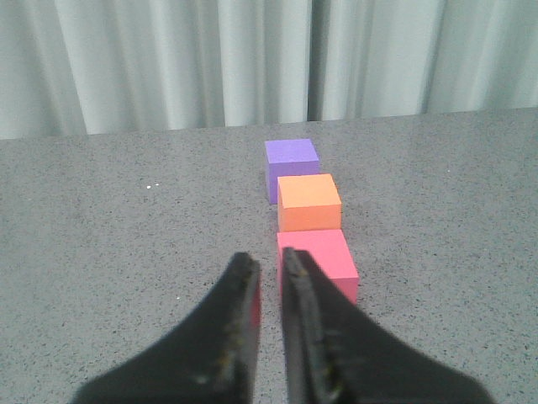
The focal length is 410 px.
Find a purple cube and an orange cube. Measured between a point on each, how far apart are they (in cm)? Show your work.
Purple cube: at (290, 157), depth ≈ 49.8 cm
Orange cube: at (308, 198), depth ≈ 42.1 cm
Difference in the image plane ≈ 4.8 cm
Depth difference = 49.8 − 42.1 = 7.7 cm
Straight-line distance = √(difference in the image plane² + depth difference²) = √(4.8² + 7.7²) = 9.1 cm
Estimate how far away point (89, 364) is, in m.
0.334
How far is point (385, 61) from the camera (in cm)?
72.0
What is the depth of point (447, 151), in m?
0.629
